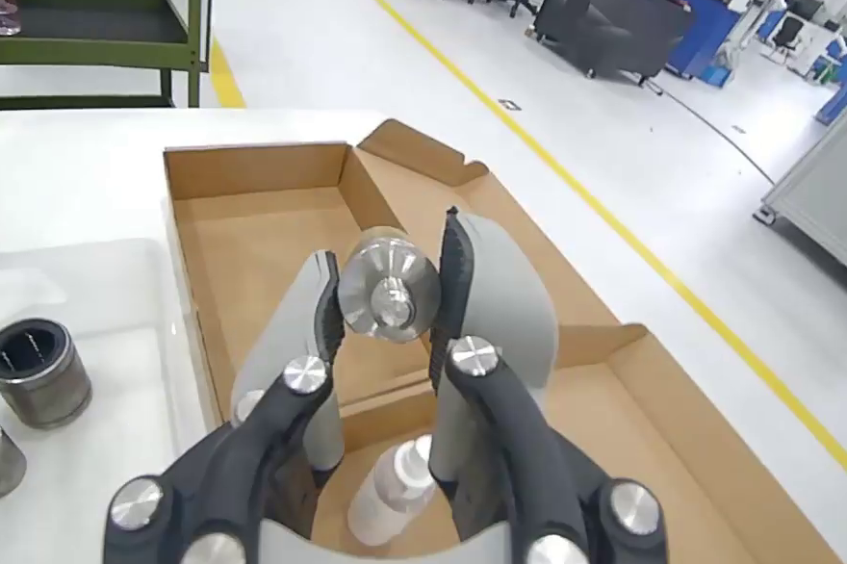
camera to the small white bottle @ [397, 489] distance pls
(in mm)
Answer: 261 mm
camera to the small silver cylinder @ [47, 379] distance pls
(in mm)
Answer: 292 mm
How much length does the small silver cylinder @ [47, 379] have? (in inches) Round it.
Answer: 3 in
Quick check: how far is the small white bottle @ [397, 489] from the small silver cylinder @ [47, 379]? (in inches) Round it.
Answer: 9 in
